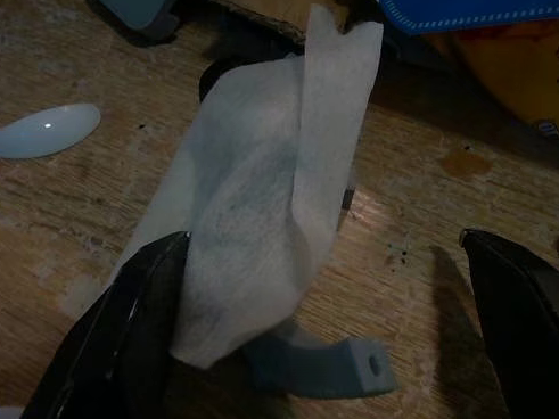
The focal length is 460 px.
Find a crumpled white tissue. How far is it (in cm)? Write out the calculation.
Pixel: (271, 196)
Edge pixels: (173, 354), (342, 33)
Size in the image = sqrt((342 - 173)**2 + (354 - 33)**2) = 363 px
Actual size ~ 7.8 cm
Depth = focal length * actual size / size in the image = 460 * 7.8 / 363 = 9.9 cm
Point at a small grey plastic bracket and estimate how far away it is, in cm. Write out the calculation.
Pixel: (321, 369)
Edge pixels: (313, 399), (324, 343)
Size in the image = sqrt((324 - 313)**2 + (399 - 343)**2) = 57 px
Actual size ~ 1.3 cm
Depth = focal length * actual size / size in the image = 460 * 1.3 / 57 = 10.5 cm
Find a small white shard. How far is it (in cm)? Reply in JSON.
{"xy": [38, 131], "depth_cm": 16.6}
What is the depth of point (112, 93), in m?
0.186
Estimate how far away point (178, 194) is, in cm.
11.5
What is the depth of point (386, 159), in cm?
16.5
